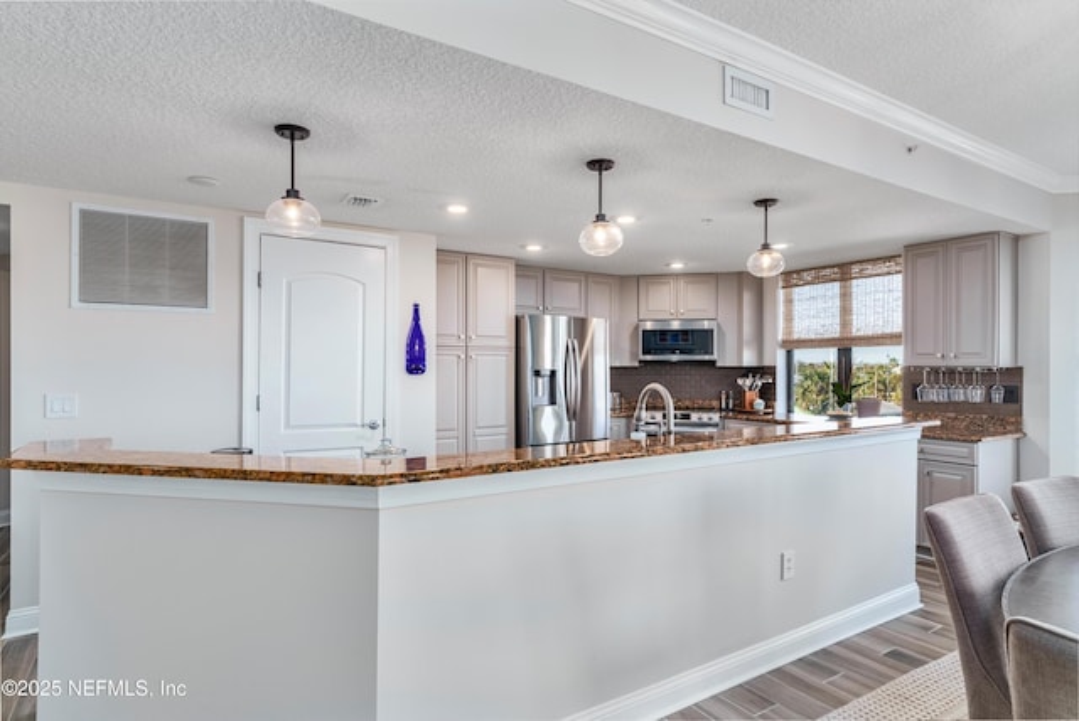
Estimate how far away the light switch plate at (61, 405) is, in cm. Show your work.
Endpoints: (44, 405), (78, 405)
Physical size ≈ 18.2 cm
Apparent size = 78 − 44 = 34 px
Focal length ≈ 600 px
Depth = focal length × physical size ÷ apparent size = 600 × 18.2 ÷ 34 = 321.2 cm
